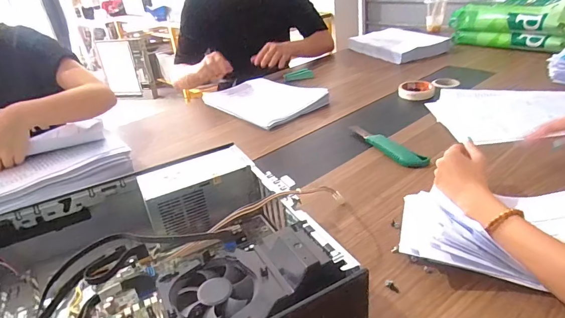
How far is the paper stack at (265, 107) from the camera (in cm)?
101.4
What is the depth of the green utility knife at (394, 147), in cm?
72.7
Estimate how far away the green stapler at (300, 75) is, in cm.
113.0
